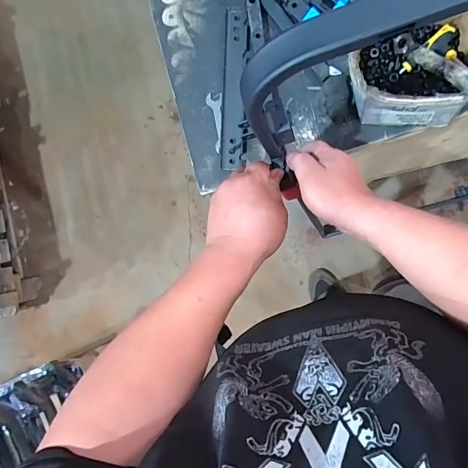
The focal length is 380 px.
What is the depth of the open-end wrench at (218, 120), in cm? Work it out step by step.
Edge pixels: (218, 93), (216, 153)
Physical span across the view ~ 9.7 cm
Span in pixels = sqrt((218 - 216)**2 + (153 - 93)**2) = 60 px
Distance from the camera = focal length * physical span / span in pixels = 380 * 9.7 / 60 = 61.4 cm
